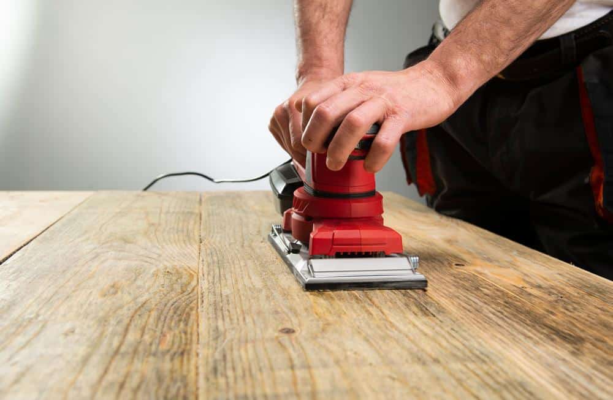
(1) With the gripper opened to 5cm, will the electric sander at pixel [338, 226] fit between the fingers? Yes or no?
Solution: no
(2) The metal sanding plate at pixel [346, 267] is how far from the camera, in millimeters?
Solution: 825mm.
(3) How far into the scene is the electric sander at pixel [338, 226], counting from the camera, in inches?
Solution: Approximately 34.1in.
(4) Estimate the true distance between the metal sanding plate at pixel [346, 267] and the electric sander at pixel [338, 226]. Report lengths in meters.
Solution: I get 0.055m.
